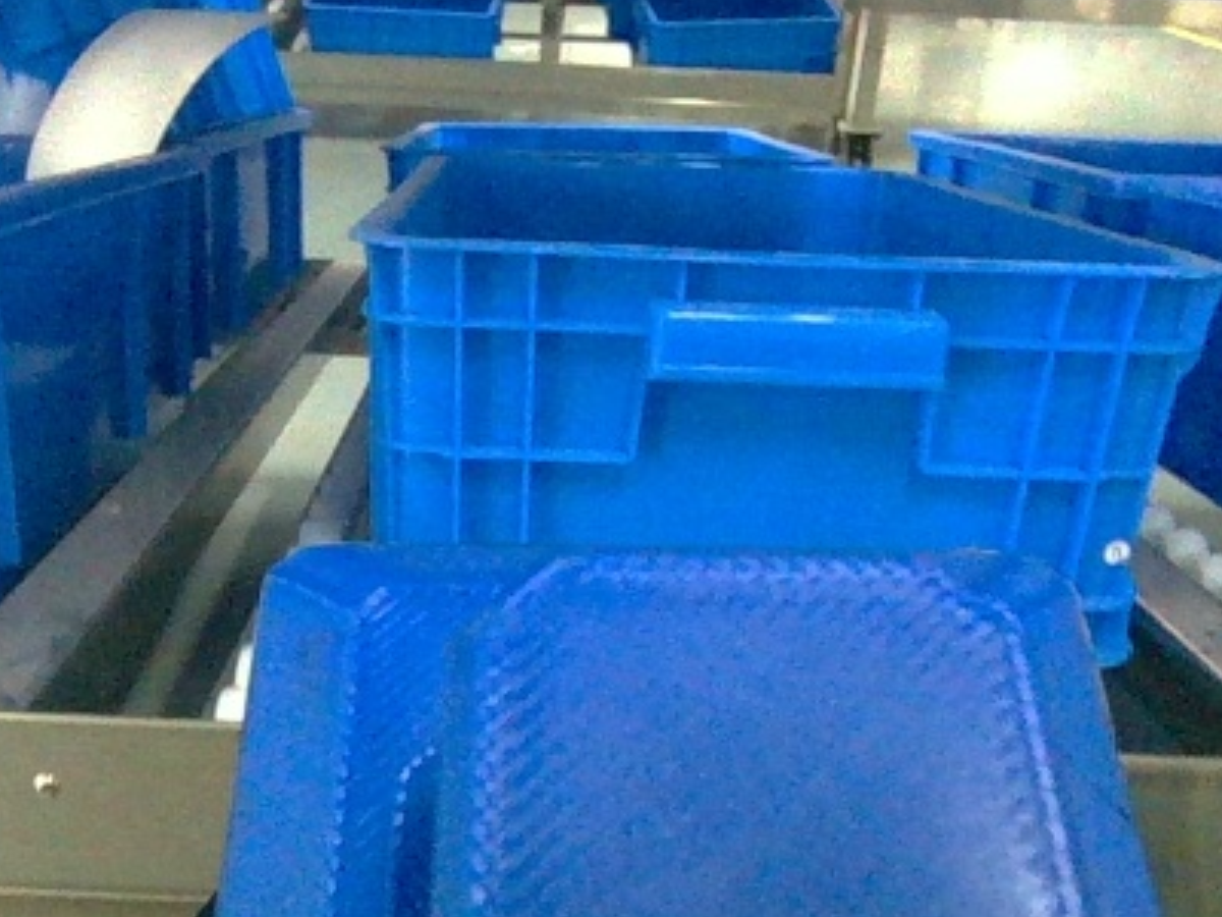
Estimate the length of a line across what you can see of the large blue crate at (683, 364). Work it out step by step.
Real span ≈ 29.4 cm
Edge pixels: (370, 313), (1156, 442)
Span in pixels = √((1156 − 370)² + (442 − 313)²) = 797 px
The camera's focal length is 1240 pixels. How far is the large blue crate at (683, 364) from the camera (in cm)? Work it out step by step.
Distance = focal length × real span / span in pixels = 1240 × 29.4 / 797 = 45.7 cm
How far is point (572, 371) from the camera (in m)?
0.44
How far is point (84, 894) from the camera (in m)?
0.43
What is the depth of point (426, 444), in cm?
45.2
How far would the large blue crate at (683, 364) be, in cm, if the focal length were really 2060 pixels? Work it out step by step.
Distance = focal length × real span / span in pixels = 2060 × 29.4 / 797 = 76.0 cm
